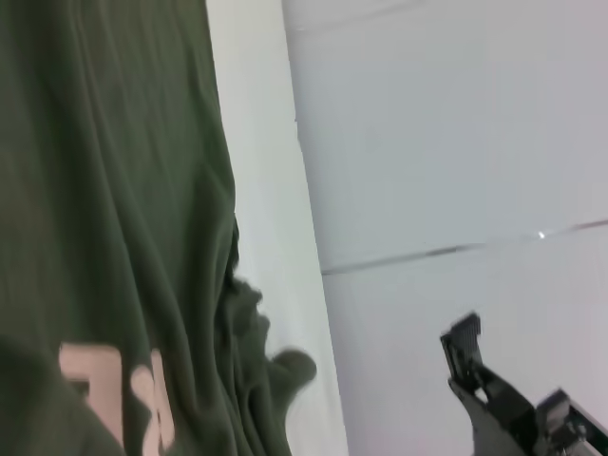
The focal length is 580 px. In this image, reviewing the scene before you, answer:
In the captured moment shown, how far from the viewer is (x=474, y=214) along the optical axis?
32.70 inches

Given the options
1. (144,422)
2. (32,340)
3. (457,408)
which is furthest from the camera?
(457,408)

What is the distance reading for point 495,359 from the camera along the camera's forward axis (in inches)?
31.23

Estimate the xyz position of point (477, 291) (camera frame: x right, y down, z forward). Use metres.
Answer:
(0.251, 0.083, 0.812)

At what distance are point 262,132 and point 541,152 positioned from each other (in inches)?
16.66

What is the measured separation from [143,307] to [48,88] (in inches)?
4.39

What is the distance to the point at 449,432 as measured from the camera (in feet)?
2.607

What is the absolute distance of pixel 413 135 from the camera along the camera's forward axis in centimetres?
87.0

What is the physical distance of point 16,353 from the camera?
0.205 metres

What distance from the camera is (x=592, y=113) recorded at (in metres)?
0.817

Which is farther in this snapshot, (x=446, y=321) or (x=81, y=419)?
(x=446, y=321)

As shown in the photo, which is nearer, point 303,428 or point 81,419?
point 81,419

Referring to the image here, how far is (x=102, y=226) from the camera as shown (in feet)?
0.828

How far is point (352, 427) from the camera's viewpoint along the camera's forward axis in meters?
0.823

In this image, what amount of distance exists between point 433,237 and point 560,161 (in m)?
0.202

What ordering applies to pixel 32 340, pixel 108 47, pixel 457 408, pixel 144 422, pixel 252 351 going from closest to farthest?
pixel 32 340 → pixel 144 422 → pixel 108 47 → pixel 252 351 → pixel 457 408

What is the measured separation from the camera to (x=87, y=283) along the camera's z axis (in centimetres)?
24.9

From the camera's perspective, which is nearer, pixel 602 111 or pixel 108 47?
pixel 108 47

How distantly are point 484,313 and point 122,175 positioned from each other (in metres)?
0.643

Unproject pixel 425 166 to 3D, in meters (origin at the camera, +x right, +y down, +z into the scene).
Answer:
(0.188, -0.097, 0.858)

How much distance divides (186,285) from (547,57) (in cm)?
71.7

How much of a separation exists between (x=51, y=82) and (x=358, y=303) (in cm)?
65.7

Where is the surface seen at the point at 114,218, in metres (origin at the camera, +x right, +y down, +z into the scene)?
(-0.081, -0.006, 0.257)
